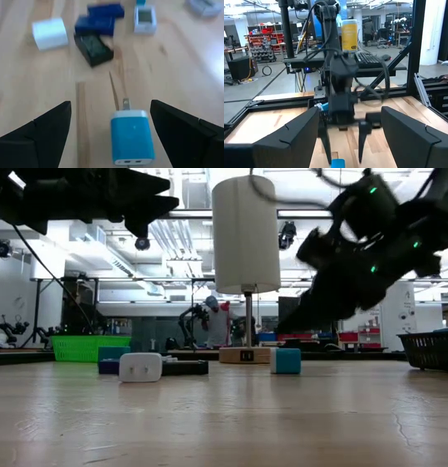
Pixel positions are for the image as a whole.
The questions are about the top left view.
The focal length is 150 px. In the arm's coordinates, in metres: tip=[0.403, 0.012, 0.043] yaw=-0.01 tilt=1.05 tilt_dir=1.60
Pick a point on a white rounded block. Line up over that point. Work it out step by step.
White rounded block: pixel (49, 32)
Where the gripper would land: (114, 122)
Error right in the picture ~ -0.084 m
Error up in the picture ~ 0.133 m
Picture right, in the arm's axes = (cos(yaw), sin(yaw)) = (cos(-0.01), sin(-0.01)) = (1.000, -0.010)
Picture up, in the arm's axes = (-sin(yaw), cos(yaw)) = (0.010, 1.000)
Move = error right * picture right + error up * picture up = -0.084 * (1.000, -0.010) + 0.133 * (0.010, 1.000) = (-0.083, 0.134) m
Goal = tip + move = (0.403, 0.012) + (-0.083, 0.134) = (0.320, 0.146) m
Distance to move = sqrt((-0.083)**2 + 0.134**2) = 0.158 m
Lined up before the move (within 0.02 m)? 0.158 >= 0.02, so no
